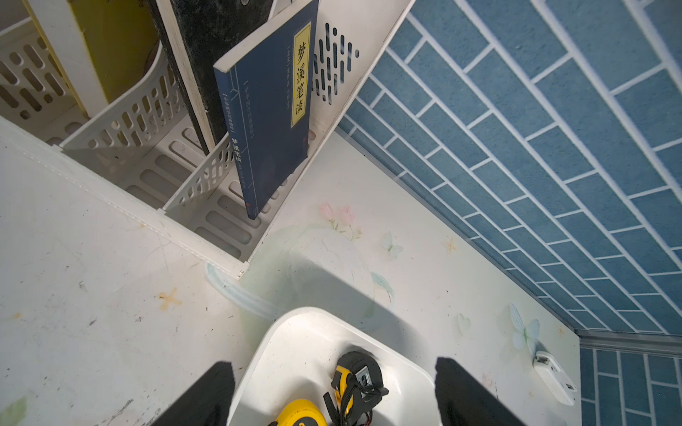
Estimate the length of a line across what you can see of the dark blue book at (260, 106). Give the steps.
True size ≈ 18.8 cm
Endpoints: (252, 218), (267, 22)
Apparent size = √((267 - 252)² + (218 - 22)²) = 197 px
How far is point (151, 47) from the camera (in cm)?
22.1
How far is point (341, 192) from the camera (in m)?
0.39
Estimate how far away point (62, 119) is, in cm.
25.4
